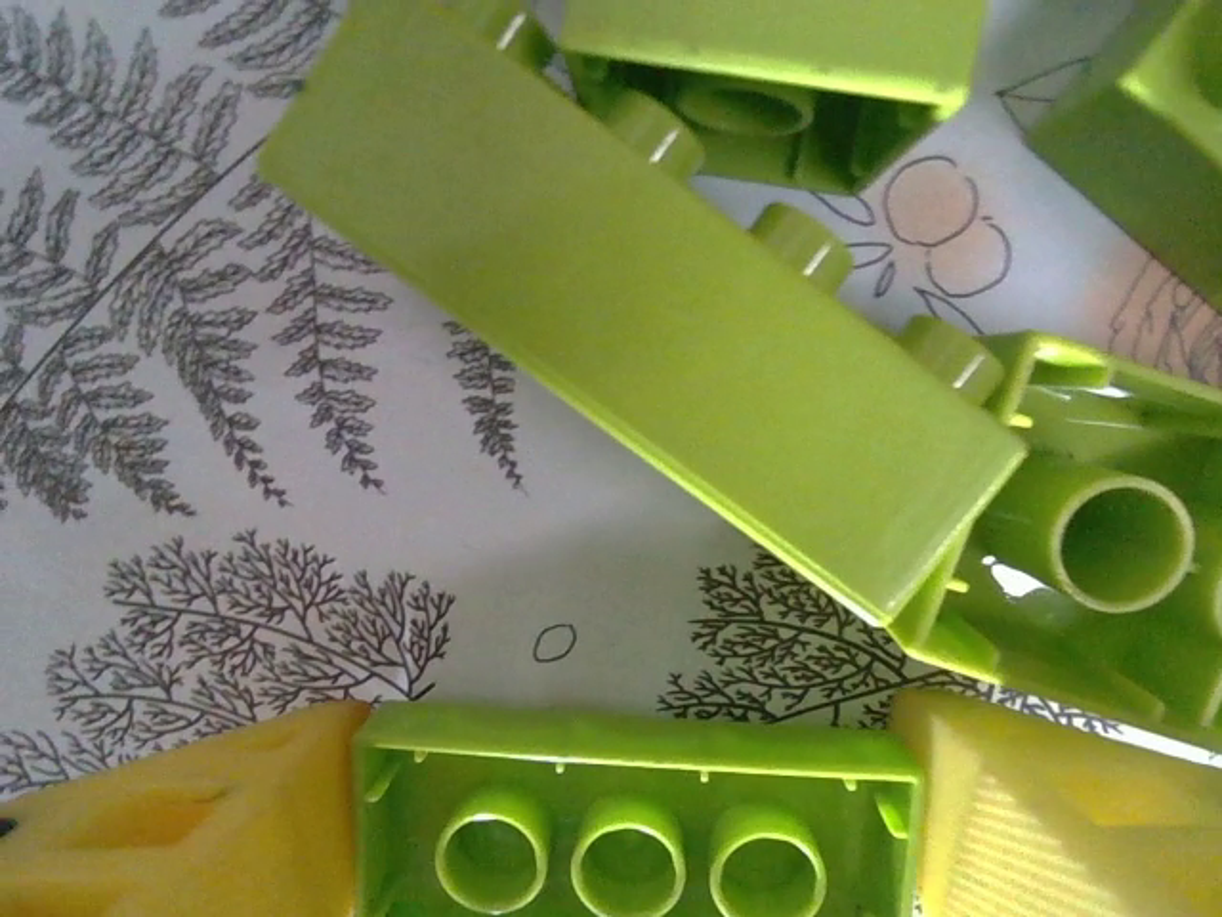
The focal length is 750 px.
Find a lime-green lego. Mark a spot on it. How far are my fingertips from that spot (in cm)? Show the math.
Where the fingertips would meet: pixel (631, 732), depth ≈ 9.4 cm
Lime-green lego: pixel (554, 812), depth ≈ 9.3 cm
Ahead = object depth - fingertip depth = 9.3 - 9.4 = -0.1 cm
Right of the fingertips ≈ -1.0 cm
Down from the fingertips ≈ 1.0 cm
Total distance = √(ahead² + right² + down²) = √((-0.1)² + (-1.0)² + 1.0²) = 1.4 cm
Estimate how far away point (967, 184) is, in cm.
8.5
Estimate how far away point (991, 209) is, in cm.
8.5
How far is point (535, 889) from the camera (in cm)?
8.7
